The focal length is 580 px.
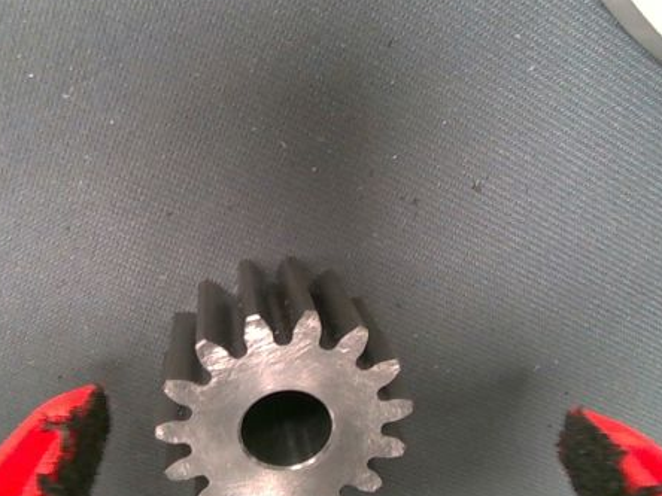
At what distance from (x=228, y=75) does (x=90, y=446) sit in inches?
2.59

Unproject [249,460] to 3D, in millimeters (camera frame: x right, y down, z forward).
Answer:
(-13, 34, 91)

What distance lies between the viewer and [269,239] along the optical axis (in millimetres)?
107

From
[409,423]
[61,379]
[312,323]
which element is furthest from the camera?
[409,423]

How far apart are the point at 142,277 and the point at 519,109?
75 millimetres

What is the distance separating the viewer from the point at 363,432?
94mm

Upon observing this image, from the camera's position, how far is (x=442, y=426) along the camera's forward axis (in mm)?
129

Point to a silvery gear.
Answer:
(285, 399)

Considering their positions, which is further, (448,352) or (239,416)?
(448,352)

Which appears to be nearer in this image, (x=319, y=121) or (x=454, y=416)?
(x=319, y=121)

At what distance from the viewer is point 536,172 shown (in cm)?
11.4

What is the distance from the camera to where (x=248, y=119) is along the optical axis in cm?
9.9

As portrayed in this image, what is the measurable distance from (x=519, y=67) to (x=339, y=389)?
6.5 cm

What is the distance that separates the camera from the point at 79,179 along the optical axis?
96mm

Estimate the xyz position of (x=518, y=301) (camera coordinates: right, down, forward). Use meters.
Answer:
(0.038, 0.011, 0.122)

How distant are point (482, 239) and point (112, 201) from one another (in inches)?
2.74

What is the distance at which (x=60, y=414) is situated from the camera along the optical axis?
86 millimetres

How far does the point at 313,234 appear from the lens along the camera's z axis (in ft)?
0.354
